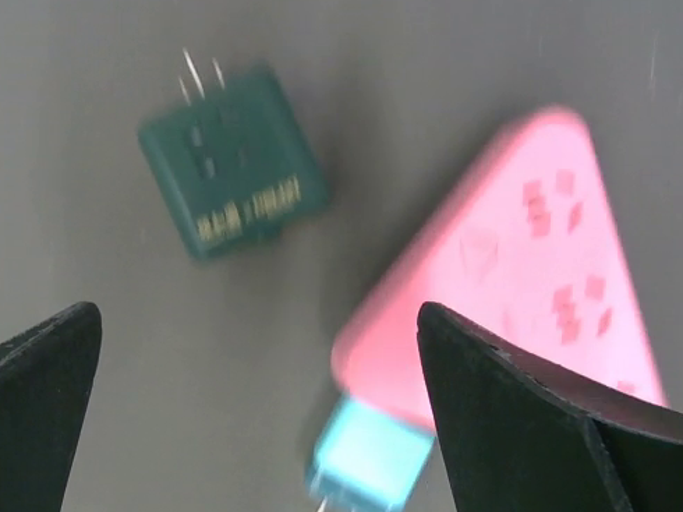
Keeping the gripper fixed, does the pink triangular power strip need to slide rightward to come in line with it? No
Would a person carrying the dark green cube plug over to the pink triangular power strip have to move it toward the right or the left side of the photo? right
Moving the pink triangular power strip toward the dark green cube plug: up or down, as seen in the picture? up
